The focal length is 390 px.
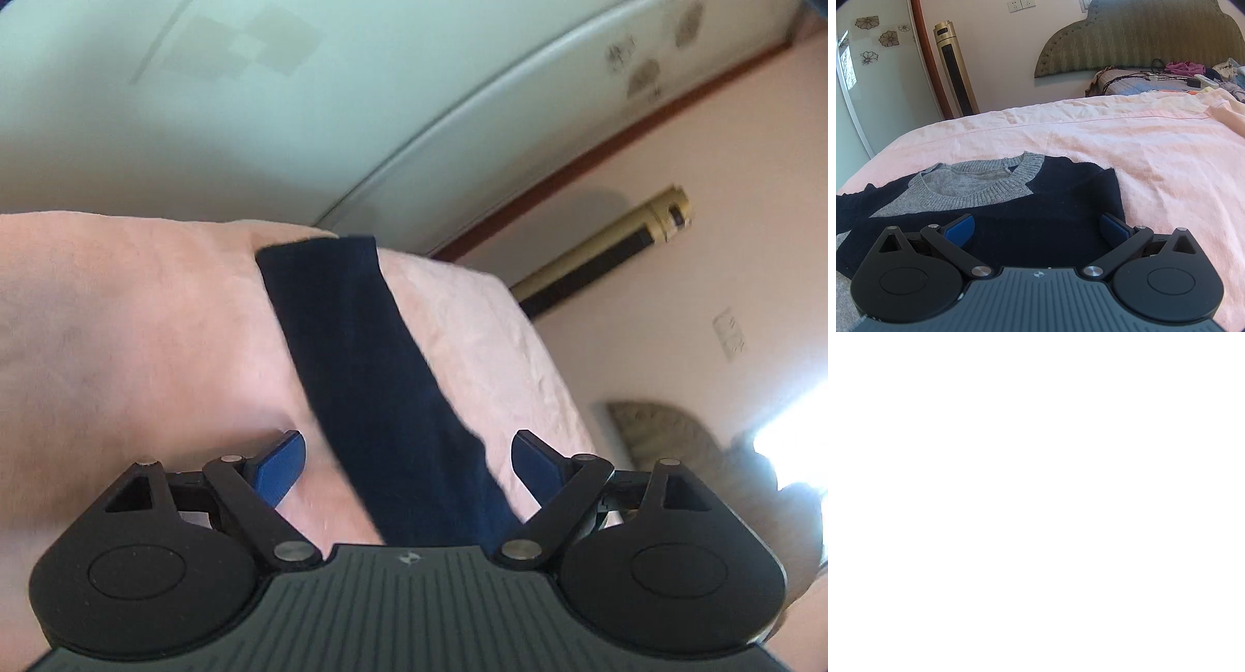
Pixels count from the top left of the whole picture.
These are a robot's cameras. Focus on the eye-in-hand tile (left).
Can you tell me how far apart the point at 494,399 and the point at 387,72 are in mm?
418

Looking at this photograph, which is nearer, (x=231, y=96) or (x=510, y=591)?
(x=510, y=591)

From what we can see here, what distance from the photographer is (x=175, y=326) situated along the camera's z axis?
113mm

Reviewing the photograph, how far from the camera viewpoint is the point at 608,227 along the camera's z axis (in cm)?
98.2

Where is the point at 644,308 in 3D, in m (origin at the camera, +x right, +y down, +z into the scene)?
(0.789, -0.117, 1.122)

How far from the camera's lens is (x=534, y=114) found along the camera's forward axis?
2.396ft

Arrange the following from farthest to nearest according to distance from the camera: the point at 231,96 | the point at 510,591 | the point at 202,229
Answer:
the point at 231,96 → the point at 202,229 → the point at 510,591

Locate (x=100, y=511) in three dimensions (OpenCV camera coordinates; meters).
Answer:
(-0.070, 0.038, 0.060)

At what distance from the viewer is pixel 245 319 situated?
0.140 metres

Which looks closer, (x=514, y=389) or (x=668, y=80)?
(x=514, y=389)

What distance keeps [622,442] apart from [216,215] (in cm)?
137.7

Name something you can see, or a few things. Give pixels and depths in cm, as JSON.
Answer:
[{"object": "navy sleeve", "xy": [363, 362], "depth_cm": 18.4}]

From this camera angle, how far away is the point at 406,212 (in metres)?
0.916

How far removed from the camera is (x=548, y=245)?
1.247 metres

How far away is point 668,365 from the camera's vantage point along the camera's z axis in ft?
3.630

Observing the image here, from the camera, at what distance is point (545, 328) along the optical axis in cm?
128.7

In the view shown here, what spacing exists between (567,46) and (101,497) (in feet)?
2.431

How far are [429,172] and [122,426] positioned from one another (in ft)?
2.634
